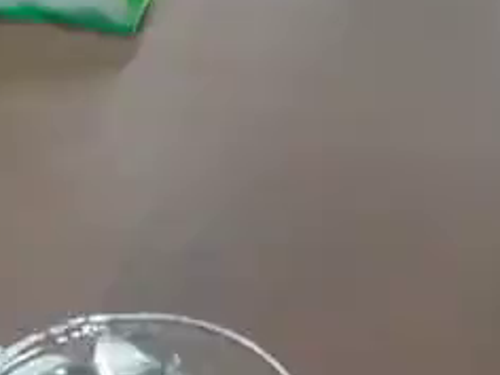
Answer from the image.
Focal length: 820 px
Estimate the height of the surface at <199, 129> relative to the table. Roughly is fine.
Its height is 0 millimetres.
